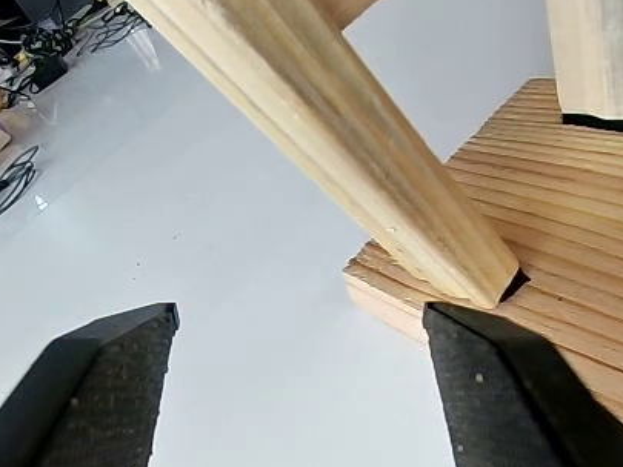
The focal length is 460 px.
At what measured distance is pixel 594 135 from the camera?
20.3 cm

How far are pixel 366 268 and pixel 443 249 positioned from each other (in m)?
0.067

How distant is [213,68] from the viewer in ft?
0.370

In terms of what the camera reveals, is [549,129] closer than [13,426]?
No

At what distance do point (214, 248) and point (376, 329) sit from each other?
153 mm

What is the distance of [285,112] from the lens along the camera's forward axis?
11.3cm

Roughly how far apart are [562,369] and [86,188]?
1.828ft

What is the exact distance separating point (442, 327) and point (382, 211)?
0.049m

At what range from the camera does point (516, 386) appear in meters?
0.064

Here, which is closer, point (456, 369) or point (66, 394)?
point (66, 394)

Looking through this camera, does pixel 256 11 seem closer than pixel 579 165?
Yes

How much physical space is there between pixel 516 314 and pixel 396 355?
0.190ft

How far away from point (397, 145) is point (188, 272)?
22.7 cm

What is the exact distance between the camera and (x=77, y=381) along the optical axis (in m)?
0.060

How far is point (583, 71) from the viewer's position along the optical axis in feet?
0.633

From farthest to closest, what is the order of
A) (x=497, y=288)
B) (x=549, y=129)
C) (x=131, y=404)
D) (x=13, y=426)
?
(x=549, y=129)
(x=497, y=288)
(x=131, y=404)
(x=13, y=426)

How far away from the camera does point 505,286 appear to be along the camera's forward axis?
6.34 inches

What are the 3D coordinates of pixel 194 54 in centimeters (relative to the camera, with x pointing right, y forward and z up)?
(-2.7, 11.1, 4.1)

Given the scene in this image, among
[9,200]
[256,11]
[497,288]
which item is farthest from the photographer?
[9,200]

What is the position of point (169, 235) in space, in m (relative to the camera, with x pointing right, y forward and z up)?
(-0.114, 0.369, -0.002)

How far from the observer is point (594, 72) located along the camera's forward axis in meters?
0.190

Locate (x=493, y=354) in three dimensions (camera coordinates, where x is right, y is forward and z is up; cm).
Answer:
(2.8, 7.1, -1.8)

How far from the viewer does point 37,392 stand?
5.8 cm
